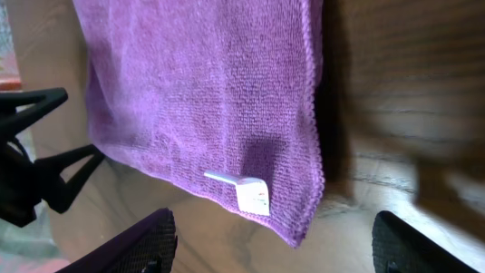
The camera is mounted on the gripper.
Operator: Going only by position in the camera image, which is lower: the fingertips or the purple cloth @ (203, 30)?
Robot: The fingertips.
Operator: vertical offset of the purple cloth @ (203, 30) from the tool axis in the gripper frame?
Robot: Up by 2.0 inches.
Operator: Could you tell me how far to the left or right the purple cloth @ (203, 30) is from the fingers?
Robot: Left by 1.5 inches.
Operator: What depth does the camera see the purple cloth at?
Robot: 6.4 inches.
